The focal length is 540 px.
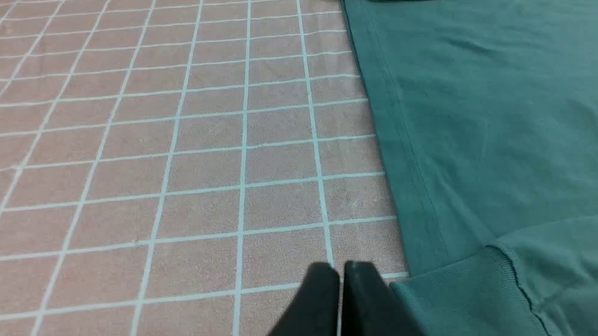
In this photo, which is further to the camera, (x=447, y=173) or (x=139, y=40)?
(x=139, y=40)

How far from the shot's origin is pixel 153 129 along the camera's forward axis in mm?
392

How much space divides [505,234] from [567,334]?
0.207ft

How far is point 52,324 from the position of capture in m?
0.271

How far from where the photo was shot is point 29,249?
0.311 meters

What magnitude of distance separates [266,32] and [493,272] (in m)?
0.314

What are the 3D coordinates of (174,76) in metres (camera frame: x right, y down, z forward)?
(-0.099, -0.074, 0.445)

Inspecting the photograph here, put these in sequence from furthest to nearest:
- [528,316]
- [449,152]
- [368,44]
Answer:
[368,44], [449,152], [528,316]

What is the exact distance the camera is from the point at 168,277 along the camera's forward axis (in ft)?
0.948

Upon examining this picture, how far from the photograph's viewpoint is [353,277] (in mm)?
105

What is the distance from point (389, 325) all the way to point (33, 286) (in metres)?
0.255

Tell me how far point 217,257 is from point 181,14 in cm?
31.5

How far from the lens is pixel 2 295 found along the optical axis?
28.7 centimetres

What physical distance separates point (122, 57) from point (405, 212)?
29.4 cm

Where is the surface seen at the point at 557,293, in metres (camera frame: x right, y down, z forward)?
(0.124, 0.060, 0.256)

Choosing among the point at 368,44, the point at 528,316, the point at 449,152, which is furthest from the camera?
the point at 368,44

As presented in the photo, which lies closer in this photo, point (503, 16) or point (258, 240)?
point (258, 240)

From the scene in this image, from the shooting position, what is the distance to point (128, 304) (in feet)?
0.908

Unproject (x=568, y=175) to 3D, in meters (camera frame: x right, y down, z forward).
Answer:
(0.162, 0.005, 0.322)

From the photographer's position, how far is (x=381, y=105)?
0.392 metres

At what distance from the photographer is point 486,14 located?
479 mm

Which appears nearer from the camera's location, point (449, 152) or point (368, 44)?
point (449, 152)

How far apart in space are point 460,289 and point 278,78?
23.7cm
